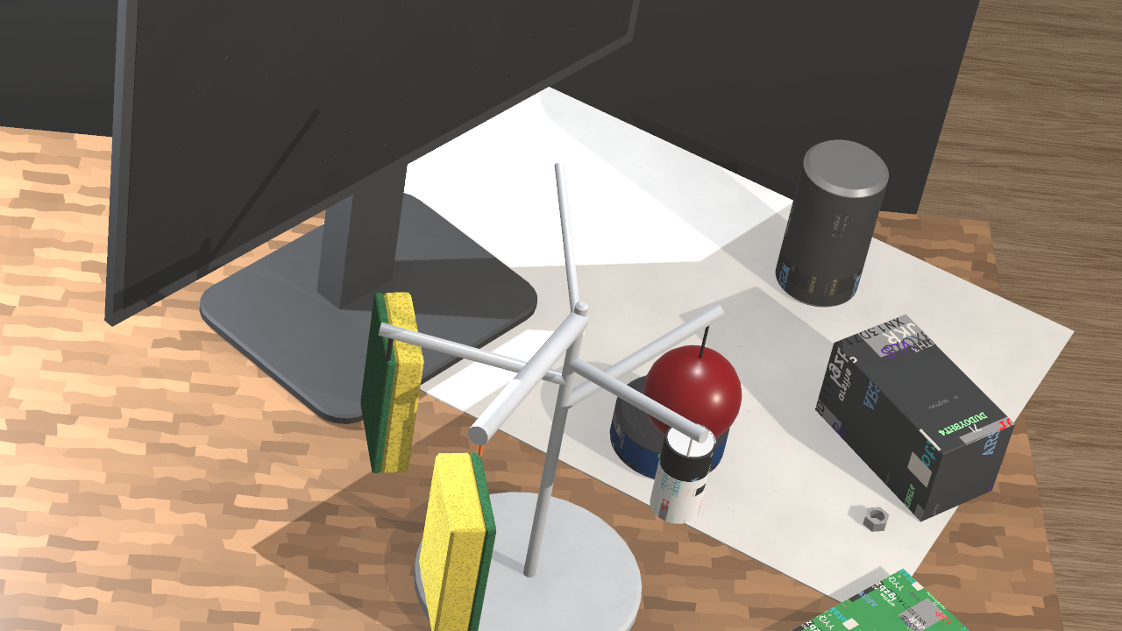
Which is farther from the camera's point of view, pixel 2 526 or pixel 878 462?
pixel 878 462

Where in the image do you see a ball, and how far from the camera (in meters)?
(695, 387), 1.915 meters

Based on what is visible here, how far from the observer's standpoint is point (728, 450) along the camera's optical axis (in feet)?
6.991

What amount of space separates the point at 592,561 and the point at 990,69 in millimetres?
1809

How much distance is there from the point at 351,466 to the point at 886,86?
2.424ft

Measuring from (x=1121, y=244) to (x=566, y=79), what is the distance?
1.124m

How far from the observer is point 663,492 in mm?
1845

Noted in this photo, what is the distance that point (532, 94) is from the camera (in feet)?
7.155

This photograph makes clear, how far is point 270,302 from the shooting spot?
216.3cm

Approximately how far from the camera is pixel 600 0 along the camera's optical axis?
217.7 cm

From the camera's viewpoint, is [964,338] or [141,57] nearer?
[141,57]

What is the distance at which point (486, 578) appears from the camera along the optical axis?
5.655 feet

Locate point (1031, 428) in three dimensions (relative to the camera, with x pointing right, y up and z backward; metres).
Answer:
(0.521, -0.125, -3.206)

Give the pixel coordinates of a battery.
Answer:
[681, 477]

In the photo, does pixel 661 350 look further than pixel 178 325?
No

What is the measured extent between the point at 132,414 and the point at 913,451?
0.562 metres

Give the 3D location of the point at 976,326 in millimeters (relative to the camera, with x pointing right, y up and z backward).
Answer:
(326, -9, -2269)

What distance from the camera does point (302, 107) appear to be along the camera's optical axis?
1.960 meters

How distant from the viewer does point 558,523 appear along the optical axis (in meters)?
2.037
